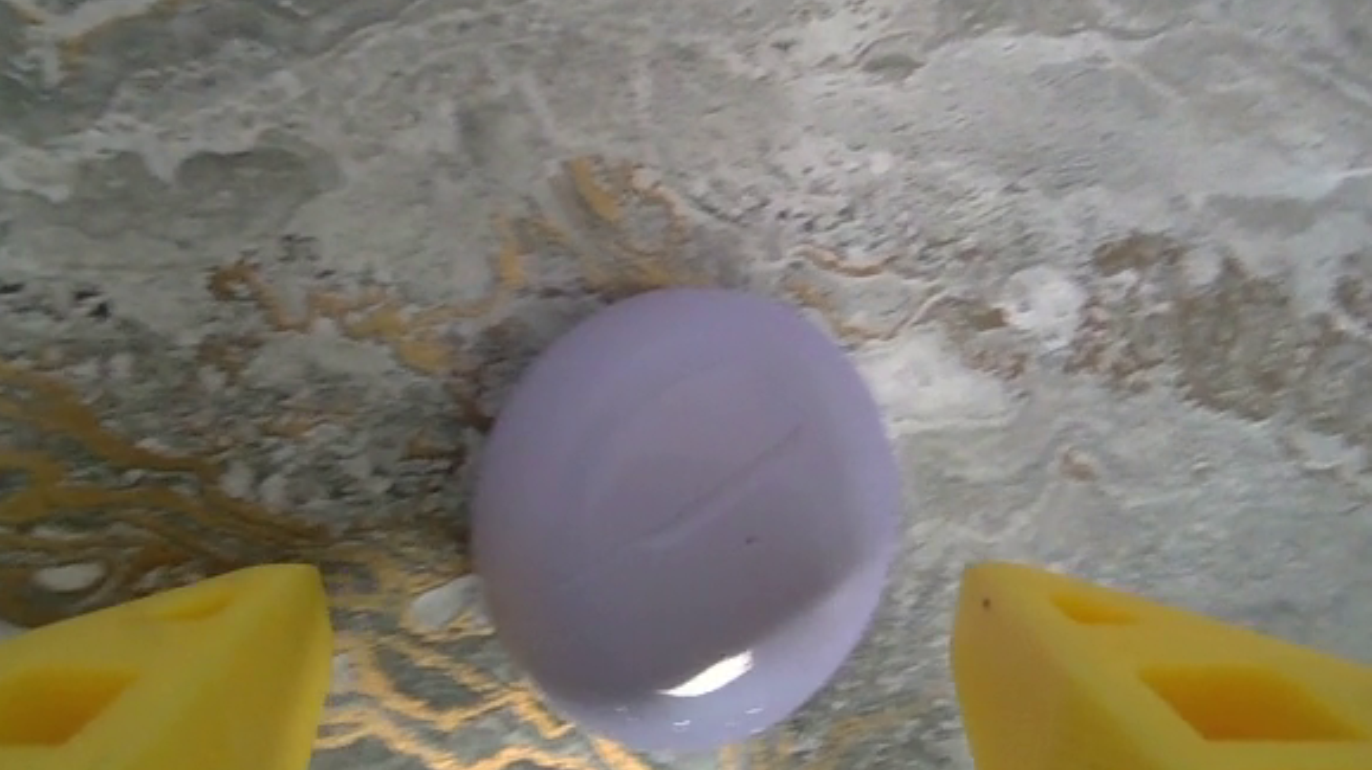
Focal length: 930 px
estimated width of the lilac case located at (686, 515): 1.9 in.
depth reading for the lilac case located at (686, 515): 3.7 in.
